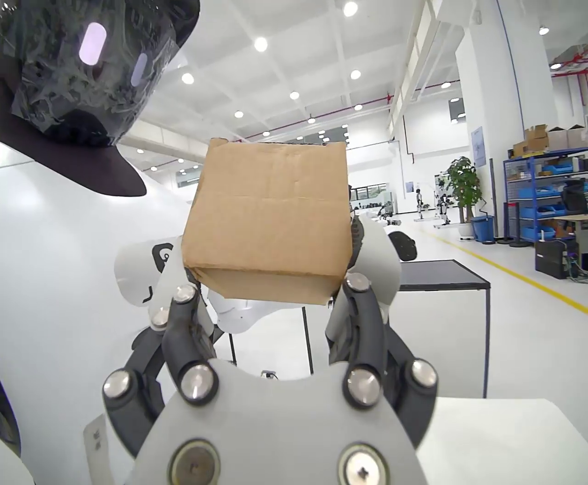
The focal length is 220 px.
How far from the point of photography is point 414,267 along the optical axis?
3.421 ft

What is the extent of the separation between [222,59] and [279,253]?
5.548 meters

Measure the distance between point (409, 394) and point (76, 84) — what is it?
325 millimetres

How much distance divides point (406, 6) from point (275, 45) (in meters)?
2.679

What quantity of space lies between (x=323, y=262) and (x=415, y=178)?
7544mm

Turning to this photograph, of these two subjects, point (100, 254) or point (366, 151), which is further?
point (366, 151)

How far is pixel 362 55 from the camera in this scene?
16.221 feet

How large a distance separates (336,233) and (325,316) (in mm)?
1010

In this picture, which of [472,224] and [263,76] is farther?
[263,76]

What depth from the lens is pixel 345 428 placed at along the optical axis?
0.052 meters

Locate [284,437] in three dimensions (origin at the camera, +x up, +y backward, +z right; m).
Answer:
(-0.047, -0.050, 0.001)

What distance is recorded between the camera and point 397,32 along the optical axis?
4.446 m

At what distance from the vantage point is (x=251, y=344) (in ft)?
7.479

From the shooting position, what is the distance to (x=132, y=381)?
0.067 meters

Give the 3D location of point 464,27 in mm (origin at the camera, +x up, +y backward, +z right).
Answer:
(3725, -3441, 3261)

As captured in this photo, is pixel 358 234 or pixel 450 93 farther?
pixel 450 93

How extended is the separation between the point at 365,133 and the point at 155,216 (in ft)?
26.114

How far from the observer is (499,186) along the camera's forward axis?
365.3 cm

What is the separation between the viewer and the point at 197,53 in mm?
3974

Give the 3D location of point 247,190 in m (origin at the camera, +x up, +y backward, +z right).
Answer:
(0.024, -0.115, -0.018)

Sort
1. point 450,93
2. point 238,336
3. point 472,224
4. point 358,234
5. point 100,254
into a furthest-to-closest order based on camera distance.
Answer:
point 450,93
point 472,224
point 238,336
point 100,254
point 358,234

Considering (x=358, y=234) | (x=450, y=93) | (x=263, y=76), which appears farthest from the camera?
(x=450, y=93)

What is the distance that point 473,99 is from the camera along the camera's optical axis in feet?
12.296
